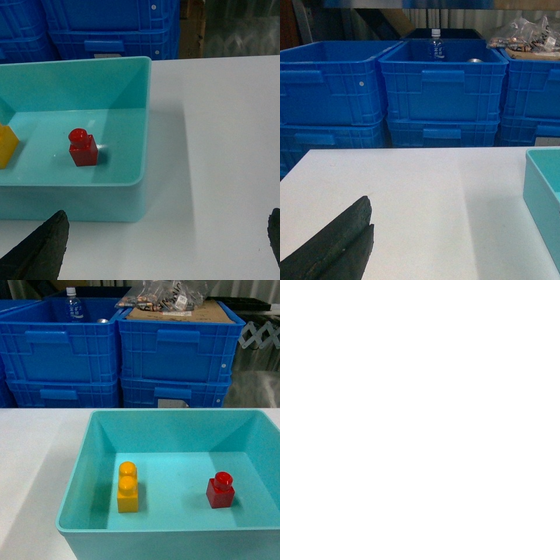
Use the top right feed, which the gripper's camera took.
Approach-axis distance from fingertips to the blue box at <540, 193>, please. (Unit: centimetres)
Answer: around 20.2 centimetres
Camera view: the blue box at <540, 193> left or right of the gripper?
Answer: right
